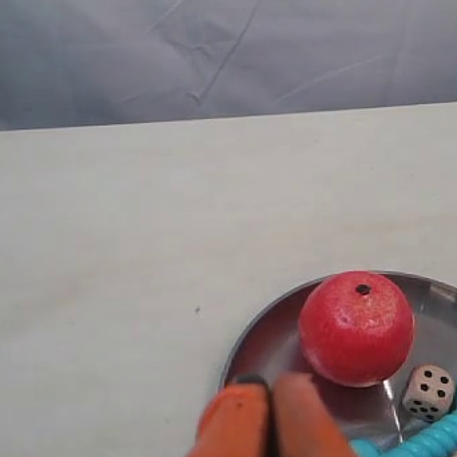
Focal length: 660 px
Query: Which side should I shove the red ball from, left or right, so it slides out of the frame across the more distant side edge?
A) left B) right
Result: B
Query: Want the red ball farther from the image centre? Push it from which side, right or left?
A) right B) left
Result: B
